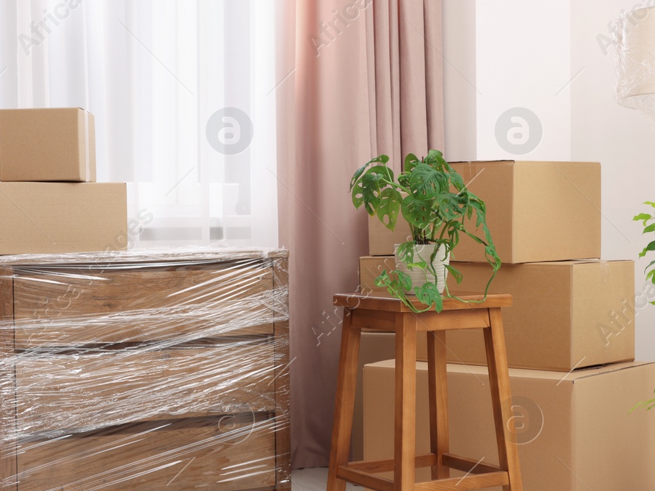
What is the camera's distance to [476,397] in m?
2.19

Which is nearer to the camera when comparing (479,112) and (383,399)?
(383,399)

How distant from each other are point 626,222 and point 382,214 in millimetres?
1313

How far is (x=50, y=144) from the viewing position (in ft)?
7.74

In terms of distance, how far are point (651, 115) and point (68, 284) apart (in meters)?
1.50

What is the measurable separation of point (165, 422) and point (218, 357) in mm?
211

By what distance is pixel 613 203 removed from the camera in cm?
300

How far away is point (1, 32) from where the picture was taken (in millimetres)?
2695

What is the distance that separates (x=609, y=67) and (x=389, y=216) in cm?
144

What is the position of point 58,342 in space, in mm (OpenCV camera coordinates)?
(-650, 236, 2309)

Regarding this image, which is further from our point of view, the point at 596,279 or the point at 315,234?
the point at 315,234

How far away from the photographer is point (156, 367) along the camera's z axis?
2.38 meters

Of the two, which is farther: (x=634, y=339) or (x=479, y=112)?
(x=479, y=112)

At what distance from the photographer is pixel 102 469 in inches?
92.1

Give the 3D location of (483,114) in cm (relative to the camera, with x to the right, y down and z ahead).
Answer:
(49, -41, 295)

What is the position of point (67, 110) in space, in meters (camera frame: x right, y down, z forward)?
(-0.64, -0.33, 2.37)

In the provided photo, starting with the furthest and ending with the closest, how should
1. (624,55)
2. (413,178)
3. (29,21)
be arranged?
(29,21), (624,55), (413,178)

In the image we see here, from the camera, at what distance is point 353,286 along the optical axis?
3083mm

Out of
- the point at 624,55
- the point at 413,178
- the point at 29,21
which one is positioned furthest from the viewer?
the point at 29,21

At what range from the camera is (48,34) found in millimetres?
2733

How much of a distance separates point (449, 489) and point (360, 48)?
162 centimetres

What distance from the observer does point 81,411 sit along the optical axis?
232cm

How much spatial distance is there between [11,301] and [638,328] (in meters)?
1.84
